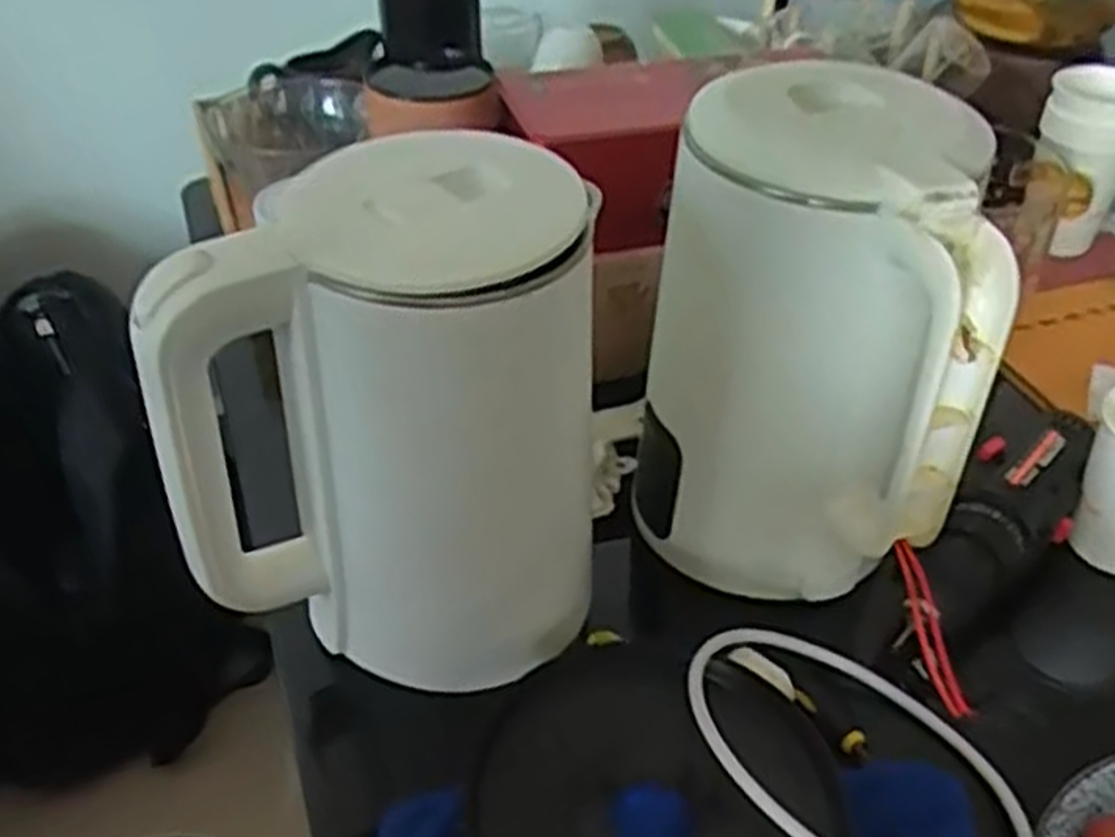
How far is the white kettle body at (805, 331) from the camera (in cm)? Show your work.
Endpoints: (867, 63), (797, 603)
True size ~ 26.4 cm
Apparent size = sqrt((867 - 797)**2 + (603 - 63)**2) = 545 px
Focal length ~ 1090 px
Depth = focal length * true size / apparent size = 1090 * 26.4 / 545 = 52.8 cm
